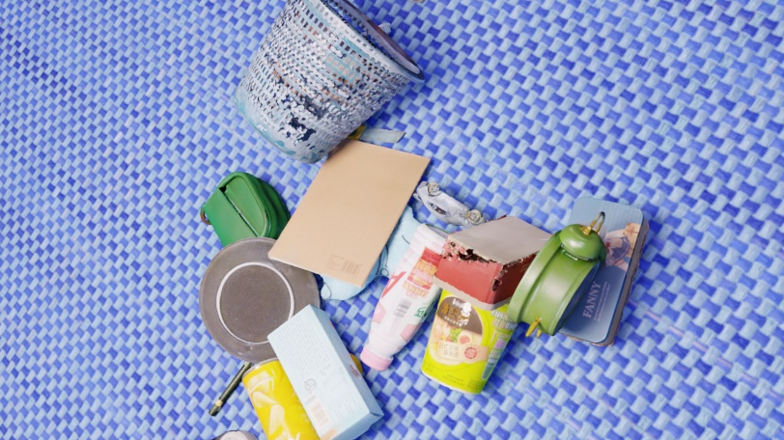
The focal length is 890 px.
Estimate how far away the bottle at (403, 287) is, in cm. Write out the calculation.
Edge pixels: (443, 231), (369, 367)
Physical size: about 19.9 cm
Size in pixels = sqrt((443 - 369)^2 + (367 - 231)^2) = 155 px
Depth = focal length * physical size / size in pixels = 890 * 19.9 / 155 = 114.3 cm
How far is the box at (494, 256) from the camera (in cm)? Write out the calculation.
Edge pixels: (514, 216), (475, 300)
Physical size: about 11.0 cm
Size in pixels = sqrt((514 - 475)^2 + (300 - 216)^2) = 93 px
Depth = focal length * physical size / size in pixels = 890 * 11.0 / 93 = 105.3 cm
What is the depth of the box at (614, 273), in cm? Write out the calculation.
Edge pixels: (614, 203), (577, 340)
Physical size: about 17.0 cm
Size in pixels = sqrt((614 - 577)^2 + (340 - 203)^2) = 142 px
Depth = focal length * physical size / size in pixels = 890 * 17.0 / 142 = 106.5 cm
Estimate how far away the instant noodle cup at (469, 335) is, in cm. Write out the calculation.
Edge pixels: (480, 303), (454, 390)
Physical size: about 11.1 cm
Size in pixels = sqrt((480 - 454)^2 + (390 - 303)^2) = 91 px
Depth = focal length * physical size / size in pixels = 890 * 11.1 / 91 = 108.6 cm
